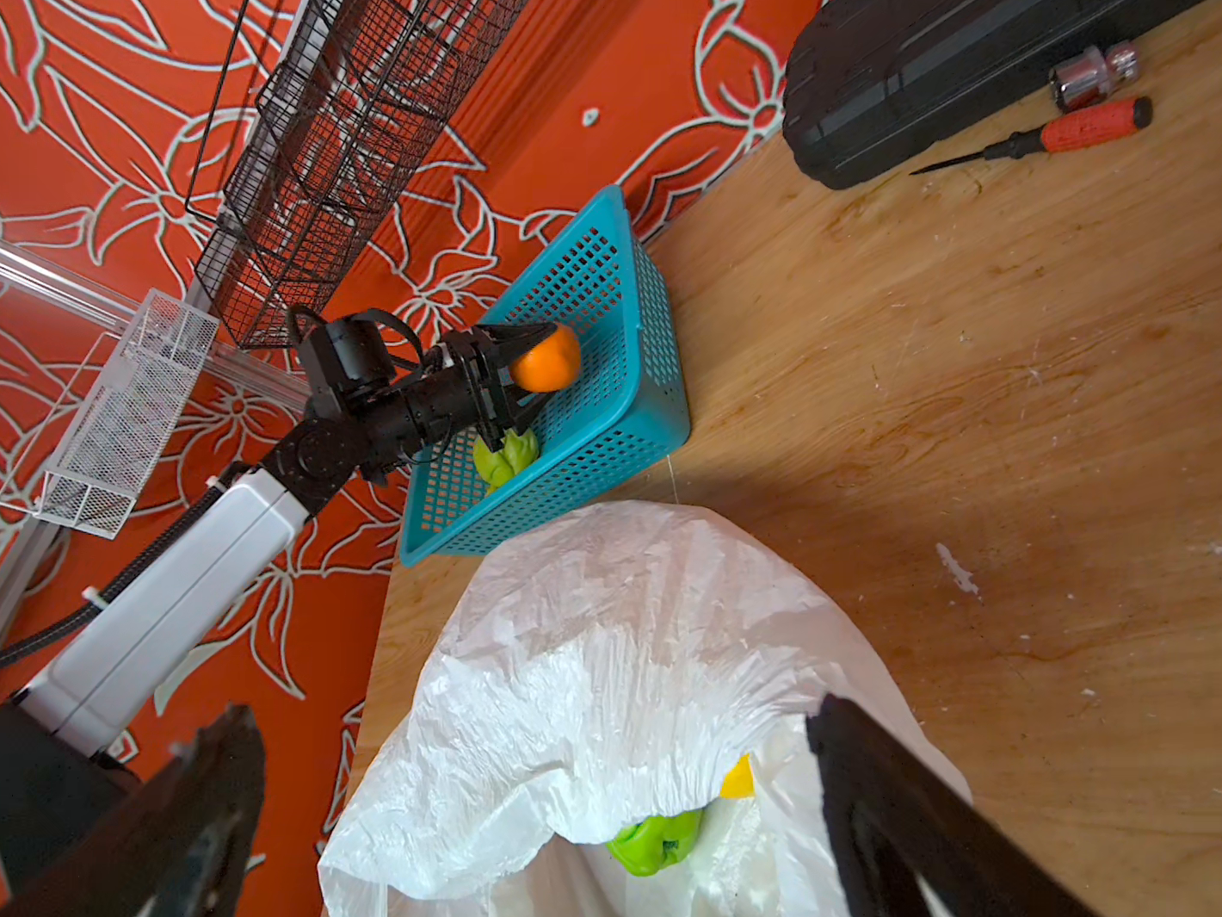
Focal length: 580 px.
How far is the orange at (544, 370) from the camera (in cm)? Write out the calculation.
Actual size ≈ 6.5 cm
Opposite edges: (524, 389), (578, 342)
Size in the image = √((578 − 524)² + (389 − 342)²) = 72 px
Depth = focal length × actual size / size in the image = 580 × 6.5 / 72 = 52.4 cm
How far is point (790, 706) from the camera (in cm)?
20.4
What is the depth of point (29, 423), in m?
0.718
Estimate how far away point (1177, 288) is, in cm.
26.7
